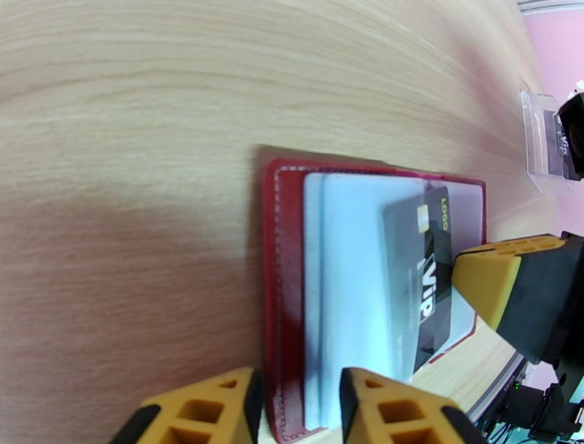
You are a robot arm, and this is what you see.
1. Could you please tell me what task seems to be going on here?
A robot seems to be handling a card at a red-edged wallet or card holder.
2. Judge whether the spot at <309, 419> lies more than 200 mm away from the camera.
nope
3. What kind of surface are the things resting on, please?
A light wood-grain tabletop
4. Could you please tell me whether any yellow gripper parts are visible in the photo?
Yes, there are yellow and black gripper parts in view.
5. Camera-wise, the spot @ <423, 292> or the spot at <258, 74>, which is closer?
the spot at <258, 74>
